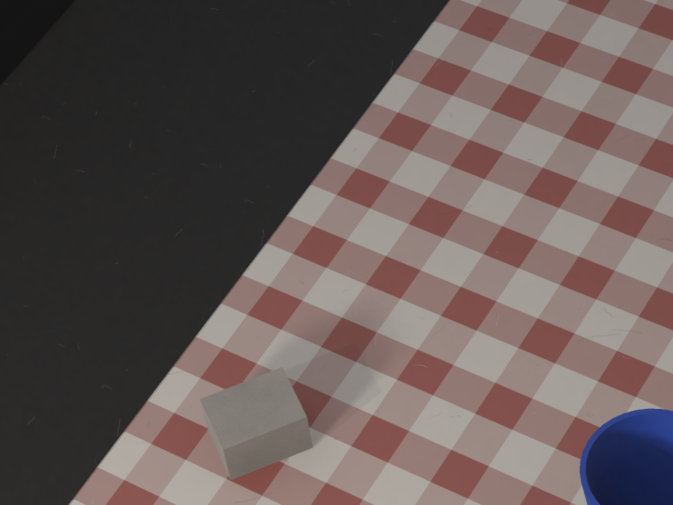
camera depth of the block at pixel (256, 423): 1.26 m
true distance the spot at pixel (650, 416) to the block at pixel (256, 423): 0.22 m
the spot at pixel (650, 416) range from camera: 1.18 m
